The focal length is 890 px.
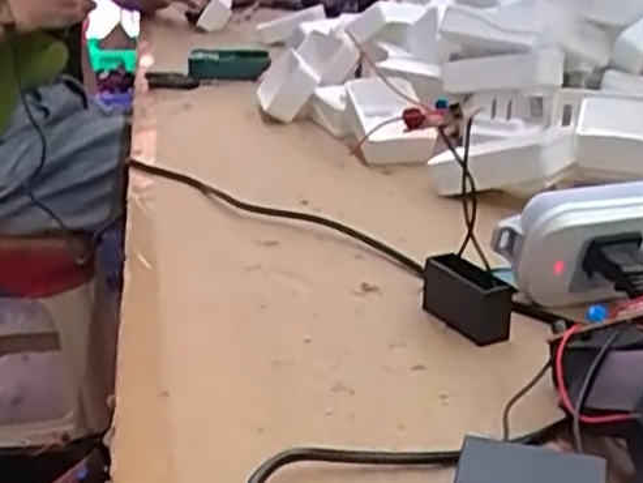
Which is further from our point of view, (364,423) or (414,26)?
(414,26)

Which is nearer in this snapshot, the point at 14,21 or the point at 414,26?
the point at 414,26

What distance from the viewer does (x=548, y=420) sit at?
13.91 inches

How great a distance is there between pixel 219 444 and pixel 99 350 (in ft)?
3.783

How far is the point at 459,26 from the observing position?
72.1 centimetres

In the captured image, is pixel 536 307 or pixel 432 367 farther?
pixel 536 307

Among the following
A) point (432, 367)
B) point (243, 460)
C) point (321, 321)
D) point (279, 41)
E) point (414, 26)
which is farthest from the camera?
point (279, 41)

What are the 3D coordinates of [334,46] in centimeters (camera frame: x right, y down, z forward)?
(1.3, -19.9, 90.9)

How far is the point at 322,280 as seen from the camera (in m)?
0.487

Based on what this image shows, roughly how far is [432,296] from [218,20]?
894mm

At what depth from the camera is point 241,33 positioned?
4.469 ft

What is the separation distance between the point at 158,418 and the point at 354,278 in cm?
15.9

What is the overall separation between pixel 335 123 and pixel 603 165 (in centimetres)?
23.8

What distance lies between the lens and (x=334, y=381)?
38.0cm

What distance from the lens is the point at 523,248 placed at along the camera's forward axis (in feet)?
1.487

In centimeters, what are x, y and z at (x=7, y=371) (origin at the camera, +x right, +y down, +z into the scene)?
(-65.7, 27.1, 187.0)

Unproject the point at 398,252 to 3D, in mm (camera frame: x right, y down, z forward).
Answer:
(43, 6, 499)

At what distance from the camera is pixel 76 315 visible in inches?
59.30

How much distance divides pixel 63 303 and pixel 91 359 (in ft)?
0.372

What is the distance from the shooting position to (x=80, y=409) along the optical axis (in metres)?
1.510

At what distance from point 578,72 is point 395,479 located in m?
0.497

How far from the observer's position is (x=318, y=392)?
370mm

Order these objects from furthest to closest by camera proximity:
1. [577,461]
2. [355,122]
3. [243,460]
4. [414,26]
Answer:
[414,26] → [355,122] → [243,460] → [577,461]
